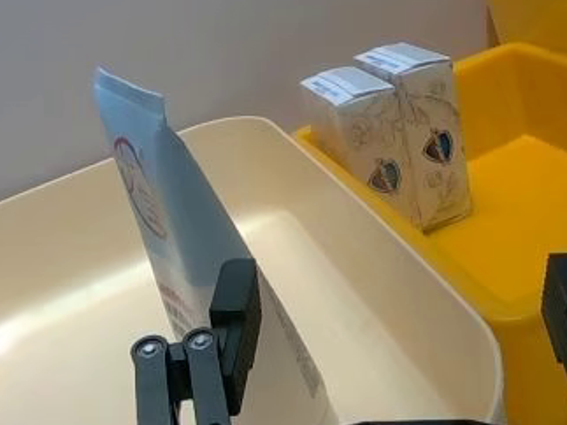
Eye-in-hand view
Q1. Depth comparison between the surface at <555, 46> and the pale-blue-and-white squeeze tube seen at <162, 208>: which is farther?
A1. surface at <555, 46>

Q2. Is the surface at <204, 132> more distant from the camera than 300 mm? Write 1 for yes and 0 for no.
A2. 1

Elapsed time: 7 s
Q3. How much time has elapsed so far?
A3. 7 seconds have elapsed.

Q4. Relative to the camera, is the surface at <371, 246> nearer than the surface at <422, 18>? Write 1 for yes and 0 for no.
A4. 1

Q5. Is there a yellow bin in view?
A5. Yes, there is a yellow bin on the right side.

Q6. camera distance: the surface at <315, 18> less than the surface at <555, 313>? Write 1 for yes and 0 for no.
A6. 0

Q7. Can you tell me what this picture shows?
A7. A black gripper reaches toward a pale squeeze tube standing in a cream bin, next to a yellow bin with two patterned cartons at its edge.

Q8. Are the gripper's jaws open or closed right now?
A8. The gripper is open, with its black fingers spread well apart.

